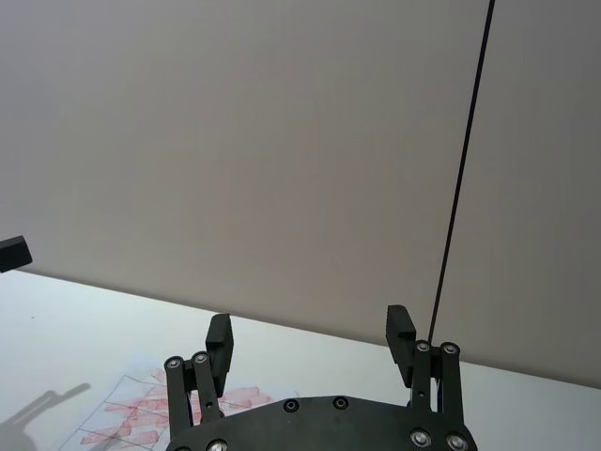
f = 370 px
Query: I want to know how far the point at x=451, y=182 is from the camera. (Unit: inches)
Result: 16.2
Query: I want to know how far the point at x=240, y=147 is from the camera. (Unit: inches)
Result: 18.2
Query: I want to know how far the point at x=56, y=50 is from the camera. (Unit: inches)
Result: 19.3
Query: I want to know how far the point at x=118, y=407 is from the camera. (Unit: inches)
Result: 14.4
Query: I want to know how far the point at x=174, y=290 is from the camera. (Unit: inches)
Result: 21.7
